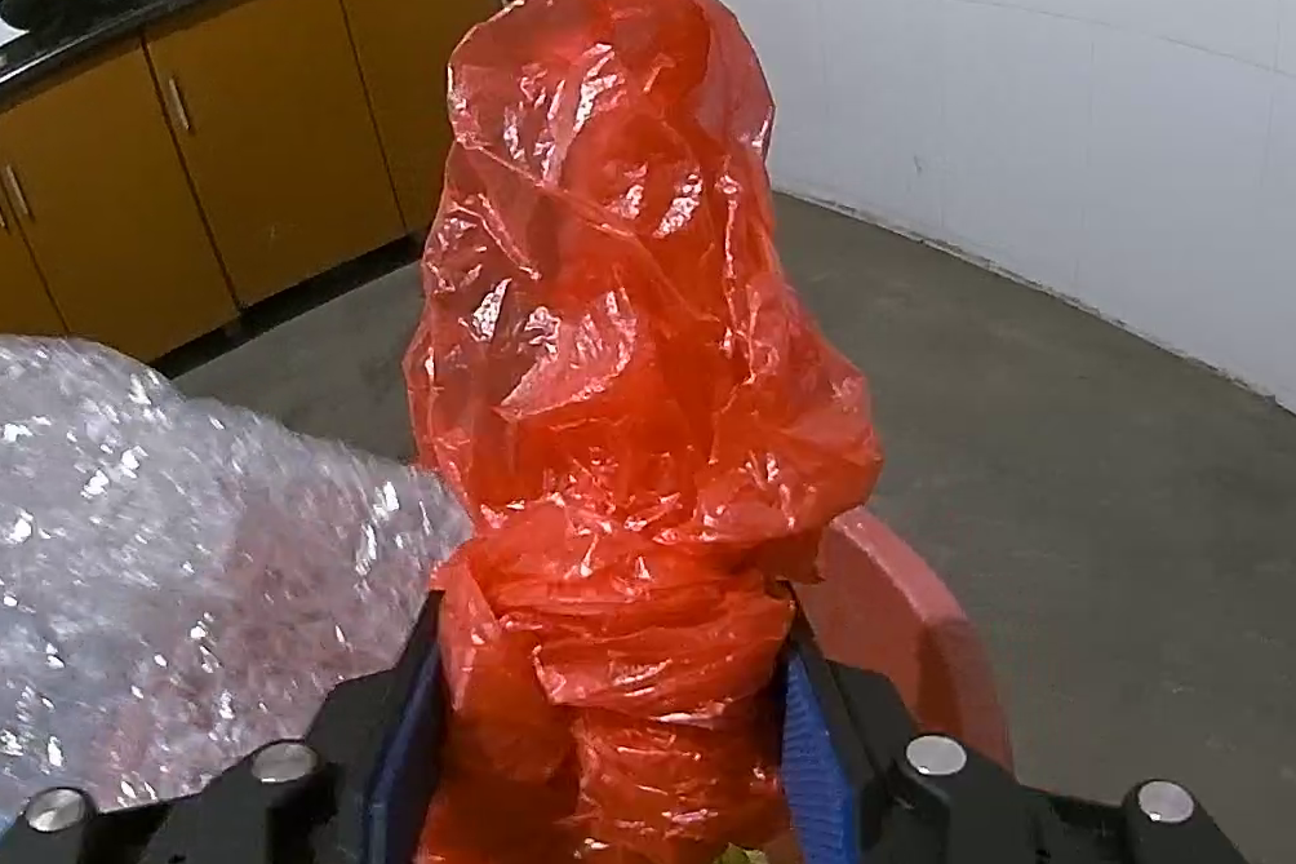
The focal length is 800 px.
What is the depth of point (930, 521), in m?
0.875
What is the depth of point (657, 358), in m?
0.100
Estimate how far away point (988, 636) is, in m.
0.727
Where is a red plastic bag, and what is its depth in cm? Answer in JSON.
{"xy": [647, 433], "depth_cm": 10.0}
